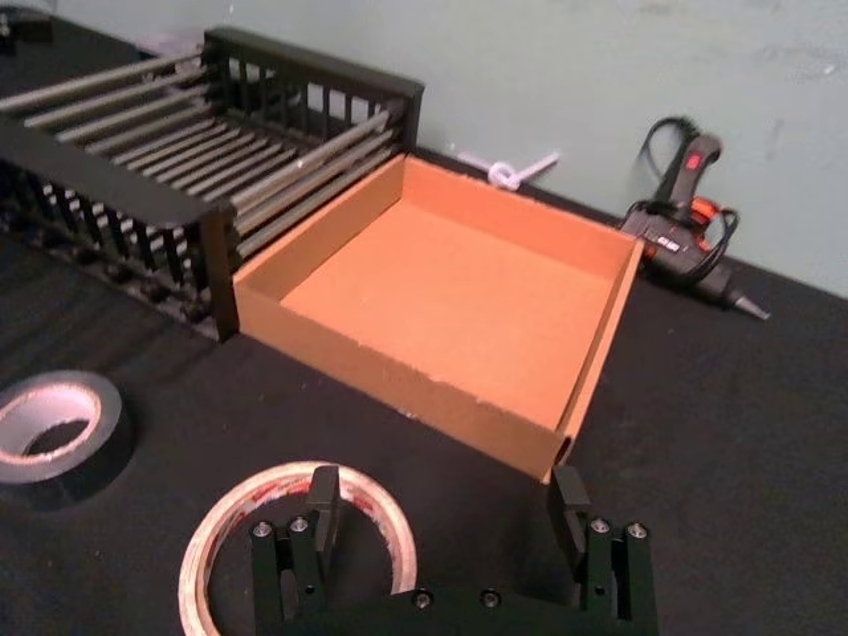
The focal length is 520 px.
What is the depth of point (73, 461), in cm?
21.3
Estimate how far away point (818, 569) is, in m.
0.243
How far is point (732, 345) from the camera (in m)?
0.358
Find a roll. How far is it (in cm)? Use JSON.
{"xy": [57, 477], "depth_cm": 21.0}
